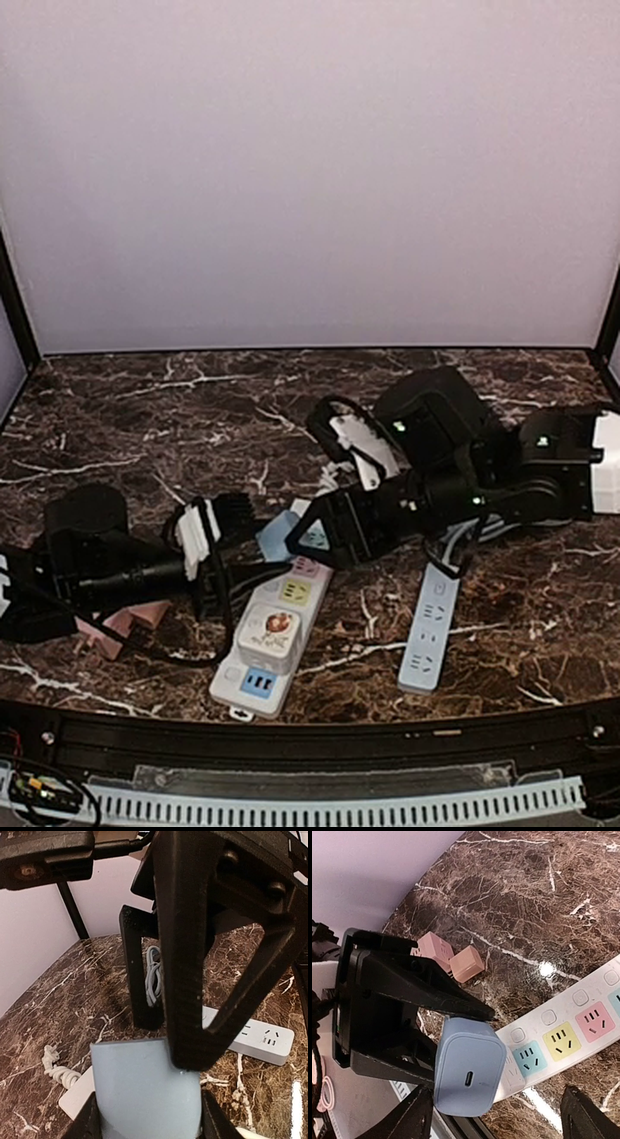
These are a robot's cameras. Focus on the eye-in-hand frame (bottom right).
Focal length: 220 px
### how far do I still have to push forward to be even with the power strip @ [579, 1023]
[inches] Digits only.
4.8

### Within 1.9 in, is the end effector aimed at the power strip @ [579, 1023]? True or false?
False

### What left-right shift would put the TCP in line with the plug @ [469, 1076] in inches?
0.5 left

### Please report the up or down distance, in the wrist camera image, between the gripper's pointing line and the plug @ [469, 1076]. [inches]
0.5 up

